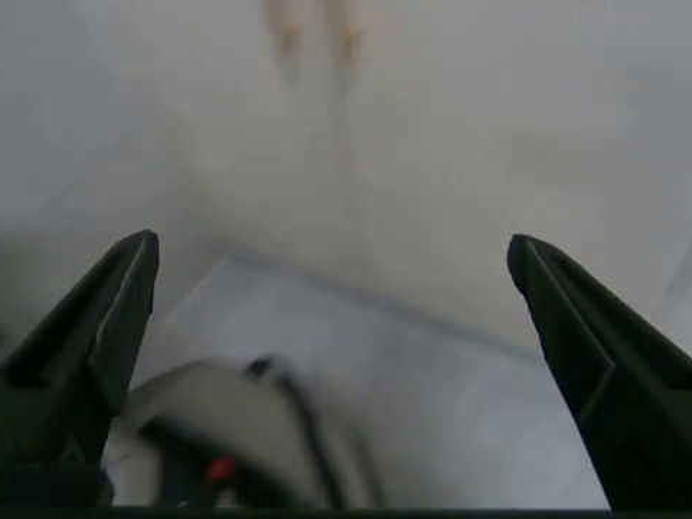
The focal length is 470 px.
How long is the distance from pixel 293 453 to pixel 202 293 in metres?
0.560

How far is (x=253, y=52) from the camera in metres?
0.583

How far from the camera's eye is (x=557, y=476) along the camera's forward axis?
2.352 feet

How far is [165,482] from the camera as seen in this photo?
1.933 ft

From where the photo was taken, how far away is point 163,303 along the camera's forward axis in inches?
39.76

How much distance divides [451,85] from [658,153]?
19.0 cm

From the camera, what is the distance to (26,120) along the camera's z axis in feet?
2.186

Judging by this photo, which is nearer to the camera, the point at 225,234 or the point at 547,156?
the point at 547,156

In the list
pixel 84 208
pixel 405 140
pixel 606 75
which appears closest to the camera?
pixel 606 75

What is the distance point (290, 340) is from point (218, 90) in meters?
0.491

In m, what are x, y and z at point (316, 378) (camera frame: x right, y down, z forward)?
(-0.055, 0.221, 0.878)

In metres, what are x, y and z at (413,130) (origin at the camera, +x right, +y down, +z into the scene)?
(0.076, -0.147, 0.550)

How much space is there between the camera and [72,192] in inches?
29.93

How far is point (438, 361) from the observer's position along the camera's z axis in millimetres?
850

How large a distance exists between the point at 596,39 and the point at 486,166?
0.168 metres

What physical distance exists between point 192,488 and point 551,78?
598 mm

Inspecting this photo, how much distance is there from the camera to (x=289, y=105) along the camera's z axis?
62.5cm

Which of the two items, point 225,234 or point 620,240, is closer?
point 620,240

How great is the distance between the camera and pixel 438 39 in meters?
0.454

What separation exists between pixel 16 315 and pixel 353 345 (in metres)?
0.592

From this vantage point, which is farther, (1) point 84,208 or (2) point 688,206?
(1) point 84,208

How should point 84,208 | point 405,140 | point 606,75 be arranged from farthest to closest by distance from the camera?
1. point 84,208
2. point 405,140
3. point 606,75

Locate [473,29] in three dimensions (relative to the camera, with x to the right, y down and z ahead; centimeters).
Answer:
(11.2, -20.4, 43.1)
